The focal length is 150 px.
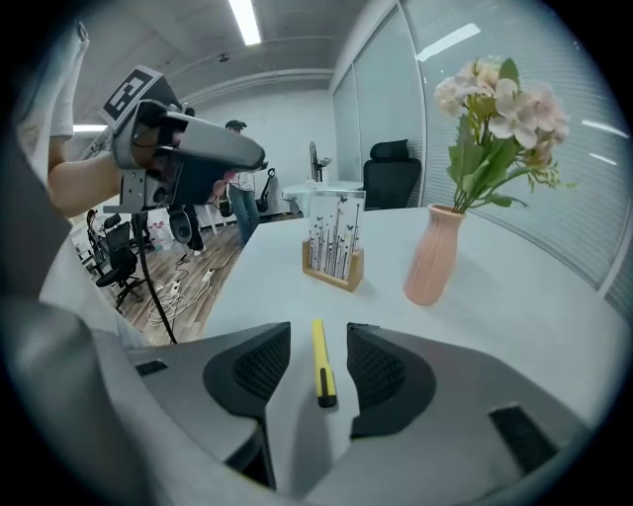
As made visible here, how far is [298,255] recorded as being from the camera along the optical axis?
13.10 inches

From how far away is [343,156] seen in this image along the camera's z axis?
2.28 m

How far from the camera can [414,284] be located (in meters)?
0.18

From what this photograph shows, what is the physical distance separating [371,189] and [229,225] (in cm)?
339.9

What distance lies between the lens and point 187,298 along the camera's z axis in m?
1.26

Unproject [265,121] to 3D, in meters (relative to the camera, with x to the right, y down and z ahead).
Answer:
(-1.004, -2.522, 2.297)

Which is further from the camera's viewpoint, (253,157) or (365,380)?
(253,157)

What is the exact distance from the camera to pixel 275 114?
2.25 meters

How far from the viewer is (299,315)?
0.19m

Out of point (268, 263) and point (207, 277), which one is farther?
point (207, 277)

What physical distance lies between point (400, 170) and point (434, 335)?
1158 mm

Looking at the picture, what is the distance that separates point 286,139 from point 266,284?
3.22 metres

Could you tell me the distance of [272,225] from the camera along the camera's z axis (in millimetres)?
533

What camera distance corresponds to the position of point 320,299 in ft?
0.70

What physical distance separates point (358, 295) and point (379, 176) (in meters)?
1.20

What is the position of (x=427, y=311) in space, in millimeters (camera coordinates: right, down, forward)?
(151, 85, 168)

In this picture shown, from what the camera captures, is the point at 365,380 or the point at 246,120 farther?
the point at 246,120

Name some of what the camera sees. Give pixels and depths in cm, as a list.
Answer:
- white worktop (386,307): 18.7 cm
- small wooden card holder (335,254): 23.2 cm
- utility knife (321,365): 12.7 cm
